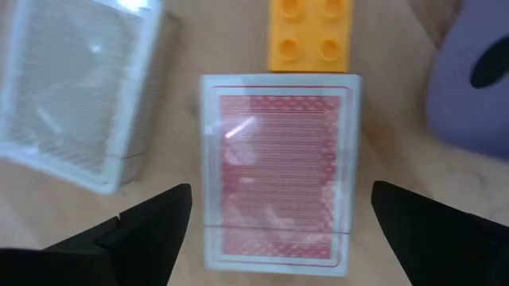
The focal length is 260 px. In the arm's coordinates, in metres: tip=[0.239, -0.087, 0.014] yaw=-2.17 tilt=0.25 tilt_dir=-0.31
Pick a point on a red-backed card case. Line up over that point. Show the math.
Red-backed card case: at (277, 171)
Going straight down, the gripper lands at: (280, 187)
Gap right in the image ≈ -0.002 m
Gap up in the image ≈ 0.007 m
Image right, in the arm's axes = (cos(yaw), sin(yaw)) = (cos(-2.17), sin(-2.17)) = (-0.564, -0.826)
Image up, in the arm's axes = (-sin(yaw), cos(yaw)) = (0.826, -0.564)
Move = gap right * image right + gap up * image up = -0.002 * (-0.564, -0.826) + 0.007 * (0.826, -0.564) = (0.007, -0.002) m
New position = tip + move = (0.239, -0.087) + (0.007, -0.002) = (0.246, -0.089) m
Length of the move = sqrt(0.007^2 + (-0.002)^2) = 0.007 m
Lined up to begin with (within 0.02 m)? 0.007 < 0.02, so yes
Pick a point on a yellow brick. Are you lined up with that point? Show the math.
Yellow brick: at (308, 36)
Going straight down, the gripper lands at: (280, 187)
Gap right in the image ≈ 0.010 m
Gap up in the image ≈ 0.063 m
Image right, in the arm's axes = (cos(yaw), sin(yaw)) = (cos(-2.17), sin(-2.17)) = (-0.564, -0.826)
Image up, in the arm's axes = (-sin(yaw), cos(yaw)) = (0.826, -0.564)
Move = gap right * image right + gap up * image up = 0.010 * (-0.564, -0.826) + 0.063 * (0.826, -0.564) = (0.046, -0.044) m
New position = tip + move = (0.239, -0.087) + (0.046, -0.044) = (0.285, -0.131) m
Length of the move = sqrt(0.046^2 + (-0.044)^2) = 0.064 m
Lined up (within 0.02 m)? 0.064 >= 0.02, so no
